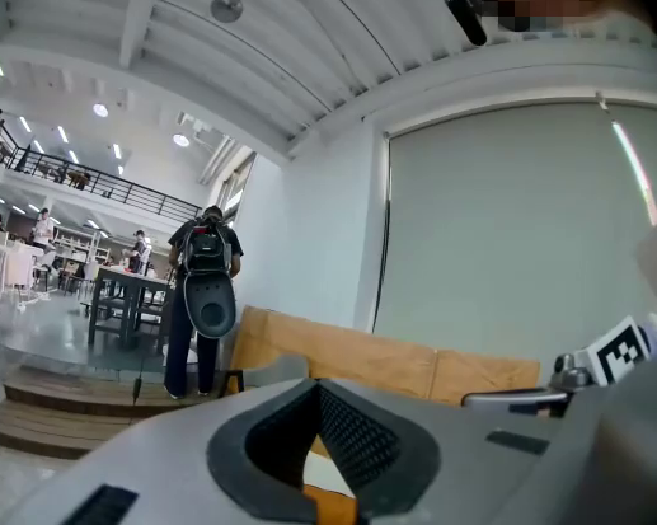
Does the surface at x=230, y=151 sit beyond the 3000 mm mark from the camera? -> yes
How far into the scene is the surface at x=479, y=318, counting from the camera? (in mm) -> 798 mm
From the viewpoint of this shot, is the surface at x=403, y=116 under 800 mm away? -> no
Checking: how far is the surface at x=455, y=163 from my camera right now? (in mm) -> 1080 mm
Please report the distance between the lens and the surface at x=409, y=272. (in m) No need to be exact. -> 1.11 m
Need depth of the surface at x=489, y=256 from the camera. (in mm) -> 846 mm
